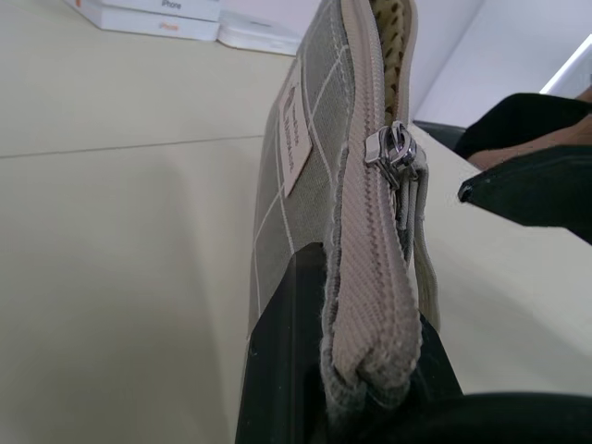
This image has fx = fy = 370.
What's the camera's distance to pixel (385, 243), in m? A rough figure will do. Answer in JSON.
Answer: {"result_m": 0.06}
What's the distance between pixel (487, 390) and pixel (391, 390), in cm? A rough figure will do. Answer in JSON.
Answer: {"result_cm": 20}
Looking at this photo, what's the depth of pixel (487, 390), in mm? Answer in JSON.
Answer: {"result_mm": 217}
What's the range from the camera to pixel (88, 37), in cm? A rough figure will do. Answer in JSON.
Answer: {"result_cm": 38}
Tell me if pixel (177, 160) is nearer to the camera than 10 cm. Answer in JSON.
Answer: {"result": false}
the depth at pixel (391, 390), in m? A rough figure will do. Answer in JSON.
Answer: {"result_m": 0.06}
